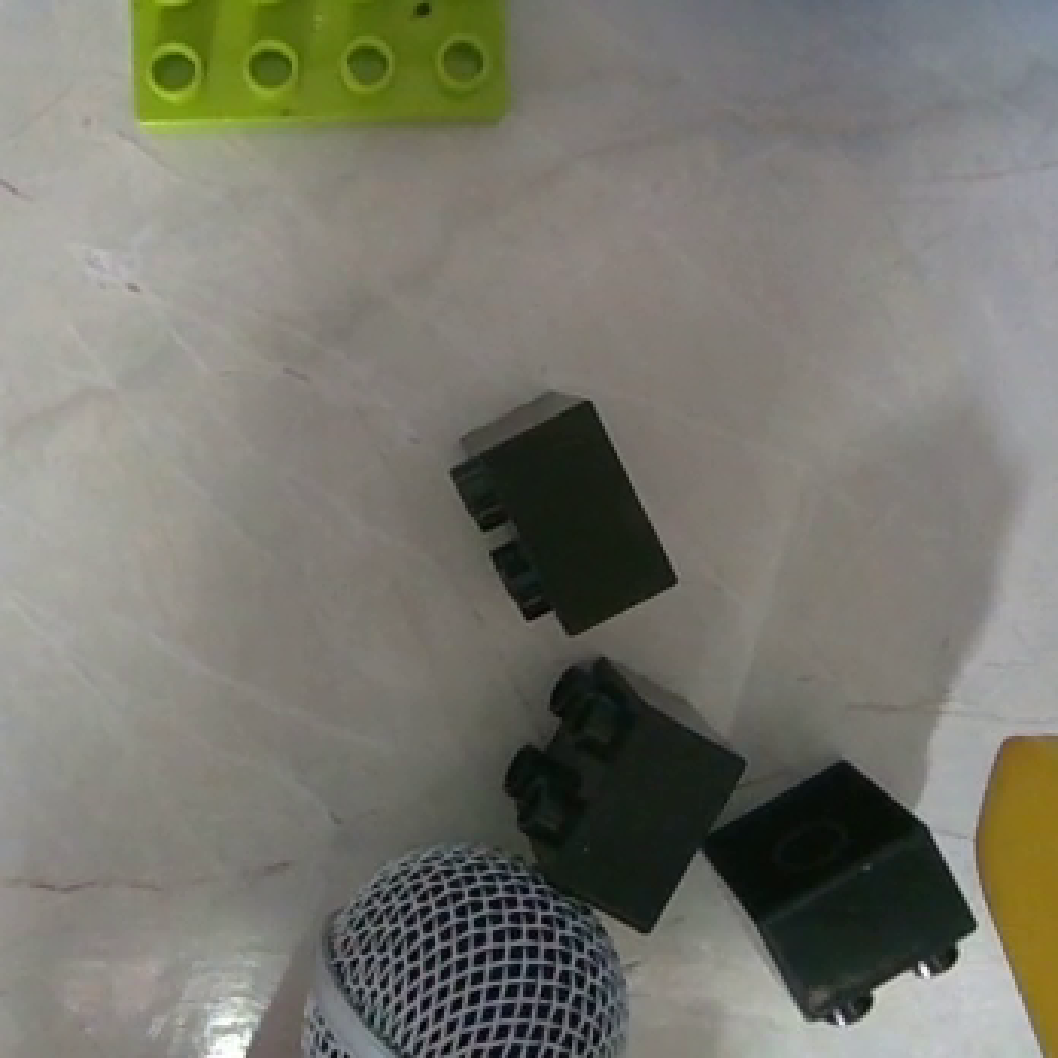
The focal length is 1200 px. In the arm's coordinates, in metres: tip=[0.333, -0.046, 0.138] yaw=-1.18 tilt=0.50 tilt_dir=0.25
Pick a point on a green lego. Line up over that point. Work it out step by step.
Green lego: pixel (259, 31)
Spot straight below the gripper: (357, 584)
Error right in the picture ≈ -0.017 m
Error up in the picture ≈ 0.096 m
Picture right, in the arm's axes = (cos(yaw), sin(yaw)) = (cos(-1.18), sin(-1.18)) = (0.381, -0.925)
Picture up, in the arm's axes = (-sin(yaw), cos(yaw)) = (0.925, 0.381)
Move = error right · picture right + error up · picture up = -0.017 · (0.381, -0.925) + 0.096 · (0.925, 0.381) = (0.082, 0.052) m
Goal = tip + move = (0.333, -0.046) + (0.082, 0.052) = (0.415, 0.006) m
Length of the move = √(0.082² + 0.052²) = 0.097 m
Lined up before moving (within 0.02 m)? 0.097 ≥ 0.02, so no
